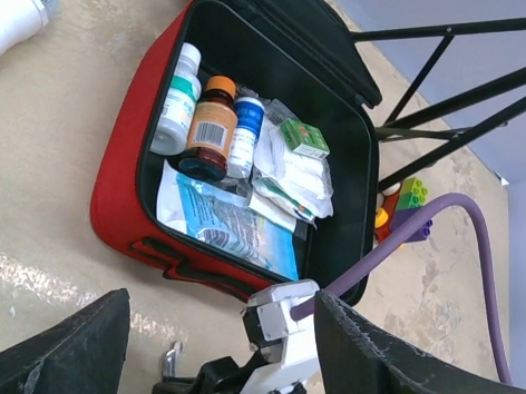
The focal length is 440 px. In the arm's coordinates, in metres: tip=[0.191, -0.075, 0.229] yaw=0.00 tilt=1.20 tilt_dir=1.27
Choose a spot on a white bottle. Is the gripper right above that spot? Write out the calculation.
White bottle: pixel (168, 143)
Where the gripper would land: (48, 323)
Error right in the picture ≈ 0.072 m
Error up in the picture ≈ 0.152 m
Picture right, in the arm's axes = (cos(yaw), sin(yaw)) = (cos(0.00), sin(0.00)) = (1.000, 0.000)
Picture up, in the arm's axes = (-sin(yaw), cos(yaw)) = (0.000, 1.000)
Move = error right × picture right + error up × picture up = 0.072 × (1.000, 0.000) + 0.152 × (0.000, 1.000) = (0.072, 0.152) m
Goal = tip + move = (0.191, -0.075) + (0.072, 0.152) = (0.263, 0.077) m
Length of the move = √(0.072² + 0.152²) = 0.168 m
Lined up (within 0.02 m)? 0.168 ≥ 0.02, so no
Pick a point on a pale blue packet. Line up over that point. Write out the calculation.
Pale blue packet: pixel (206, 213)
Where the gripper would land: (48, 323)
Error right in the picture ≈ 0.112 m
Error up in the picture ≈ 0.097 m
Picture right, in the arm's axes = (cos(yaw), sin(yaw)) = (cos(0.00), sin(0.00)) = (1.000, 0.000)
Picture up, in the arm's axes = (-sin(yaw), cos(yaw)) = (0.000, 1.000)
Move = error right × picture right + error up × picture up = 0.112 × (1.000, 0.000) + 0.097 × (0.000, 1.000) = (0.112, 0.097) m
Goal = tip + move = (0.191, -0.075) + (0.112, 0.097) = (0.303, 0.022) m
Length of the move = √(0.112² + 0.097²) = 0.148 m
Lined up to begin with (within 0.02 m)? 0.148 ≥ 0.02, so no
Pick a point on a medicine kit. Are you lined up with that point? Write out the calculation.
Medicine kit: pixel (271, 37)
Where the gripper would land: (48, 323)
Error right in the picture ≈ 0.146 m
Error up in the picture ≈ 0.264 m
Picture right, in the arm's axes = (cos(yaw), sin(yaw)) = (cos(0.00), sin(0.00)) = (1.000, 0.000)
Picture up, in the arm's axes = (-sin(yaw), cos(yaw)) = (0.000, 1.000)
Move = error right × picture right + error up × picture up = 0.146 × (1.000, 0.000) + 0.264 × (0.000, 1.000) = (0.146, 0.264) m
Goal = tip + move = (0.191, -0.075) + (0.146, 0.264) = (0.337, 0.189) m
Length of the move = √(0.146² + 0.264²) = 0.302 m
Lined up (within 0.02 m)? 0.302 ≥ 0.02, so no
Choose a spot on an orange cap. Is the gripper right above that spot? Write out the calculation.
Orange cap: pixel (218, 82)
Where the gripper would land: (48, 323)
Error right in the picture ≈ 0.118 m
Error up in the picture ≈ 0.226 m
Picture right, in the arm's axes = (cos(yaw), sin(yaw)) = (cos(0.00), sin(0.00)) = (1.000, 0.000)
Picture up, in the arm's axes = (-sin(yaw), cos(yaw)) = (0.000, 1.000)
Move = error right × picture right + error up × picture up = 0.118 × (1.000, 0.000) + 0.226 × (0.000, 1.000) = (0.118, 0.226) m
Goal = tip + move = (0.191, -0.075) + (0.118, 0.226) = (0.309, 0.151) m
Length of the move = √(0.118² + 0.226²) = 0.255 m
Lined up (within 0.02 m)? 0.255 ≥ 0.02, so no
